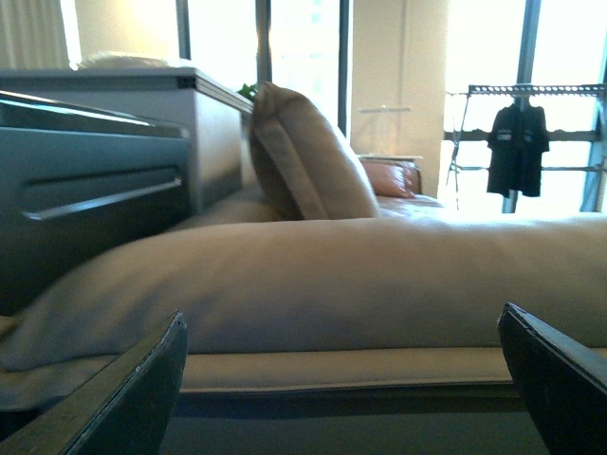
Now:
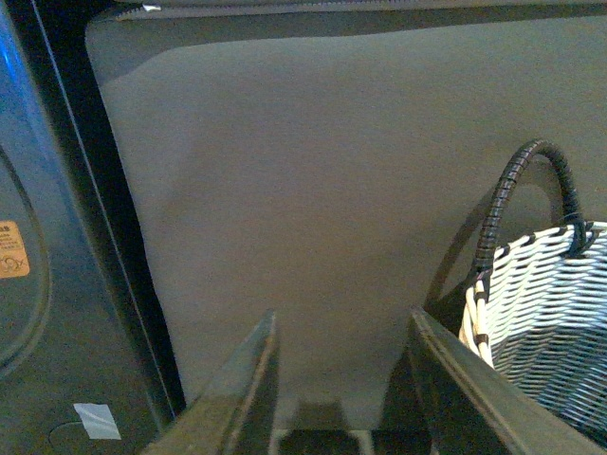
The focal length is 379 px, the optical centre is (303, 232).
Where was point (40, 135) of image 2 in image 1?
out of view
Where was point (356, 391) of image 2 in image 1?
out of view
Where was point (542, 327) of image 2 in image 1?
out of view
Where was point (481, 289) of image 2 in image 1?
out of view
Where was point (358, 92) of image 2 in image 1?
out of view
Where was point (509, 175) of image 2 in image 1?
out of view
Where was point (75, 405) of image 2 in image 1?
out of view
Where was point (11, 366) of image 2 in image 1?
out of view
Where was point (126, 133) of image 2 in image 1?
out of view
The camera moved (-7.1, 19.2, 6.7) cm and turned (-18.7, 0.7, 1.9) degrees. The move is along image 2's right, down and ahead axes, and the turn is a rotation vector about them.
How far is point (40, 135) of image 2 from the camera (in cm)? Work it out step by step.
Match in image 1: out of view, so can't triangulate
Depth by eye ≈ 29.7 cm
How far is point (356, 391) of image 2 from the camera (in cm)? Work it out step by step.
Match in image 1: out of view, so can't triangulate
Depth by eye ≈ 47.2 cm
